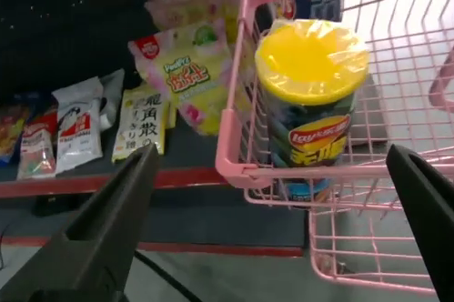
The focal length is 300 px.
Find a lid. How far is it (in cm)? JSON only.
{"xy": [313, 54], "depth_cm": 18.2}
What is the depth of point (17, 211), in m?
1.289
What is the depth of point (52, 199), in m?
1.210
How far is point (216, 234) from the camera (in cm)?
90.9
